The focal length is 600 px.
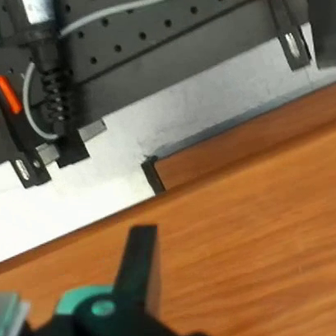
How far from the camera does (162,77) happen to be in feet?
1.821

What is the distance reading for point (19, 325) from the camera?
0.363 ft

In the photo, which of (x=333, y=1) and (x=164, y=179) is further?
(x=164, y=179)

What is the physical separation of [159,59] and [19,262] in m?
0.233

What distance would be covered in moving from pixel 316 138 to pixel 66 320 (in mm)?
413

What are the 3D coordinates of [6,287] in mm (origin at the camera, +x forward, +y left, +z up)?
(594, 154, -115)

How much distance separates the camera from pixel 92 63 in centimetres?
56.5

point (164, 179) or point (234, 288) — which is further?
point (164, 179)

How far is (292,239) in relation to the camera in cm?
52.2

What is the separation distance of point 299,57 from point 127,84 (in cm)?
16.1

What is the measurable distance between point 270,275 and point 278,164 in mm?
103

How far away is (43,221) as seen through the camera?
1471 millimetres

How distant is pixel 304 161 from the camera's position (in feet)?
1.653

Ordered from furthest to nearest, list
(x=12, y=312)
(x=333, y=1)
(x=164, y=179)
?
1. (x=164, y=179)
2. (x=333, y=1)
3. (x=12, y=312)

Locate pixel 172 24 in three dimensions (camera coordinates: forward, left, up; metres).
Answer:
(0.536, -0.005, 0.126)

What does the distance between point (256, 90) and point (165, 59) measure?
2.452 feet

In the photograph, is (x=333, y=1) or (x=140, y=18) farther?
(x=140, y=18)

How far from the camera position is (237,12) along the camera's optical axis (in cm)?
52.4

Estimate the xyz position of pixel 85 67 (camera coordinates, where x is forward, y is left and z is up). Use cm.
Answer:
(56.7, 7.5, 9.2)

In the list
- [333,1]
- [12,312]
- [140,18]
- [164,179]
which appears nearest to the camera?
[12,312]

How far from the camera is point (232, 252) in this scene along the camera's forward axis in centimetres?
53.6

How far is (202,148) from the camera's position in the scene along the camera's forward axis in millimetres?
1213

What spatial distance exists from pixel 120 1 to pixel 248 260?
256 mm
